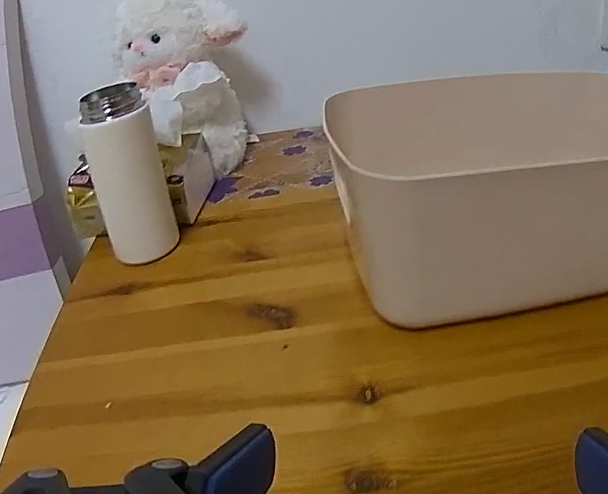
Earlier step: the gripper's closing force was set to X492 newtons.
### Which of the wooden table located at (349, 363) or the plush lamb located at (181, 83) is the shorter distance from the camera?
the wooden table

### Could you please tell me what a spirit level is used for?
Checking if a surface is level

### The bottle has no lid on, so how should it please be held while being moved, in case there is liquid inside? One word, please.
Upright

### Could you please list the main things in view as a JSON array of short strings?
["white bottle", "beige bin", "white plush toy", "table", "flower-patterned mat", "gold and white package"]

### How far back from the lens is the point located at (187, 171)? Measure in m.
roughly 0.55m

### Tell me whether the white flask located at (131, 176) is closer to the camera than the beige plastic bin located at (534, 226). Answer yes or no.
no

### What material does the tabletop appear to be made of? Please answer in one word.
Wood

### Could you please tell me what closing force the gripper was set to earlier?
The gripper's closing force was set to X492 newtons.

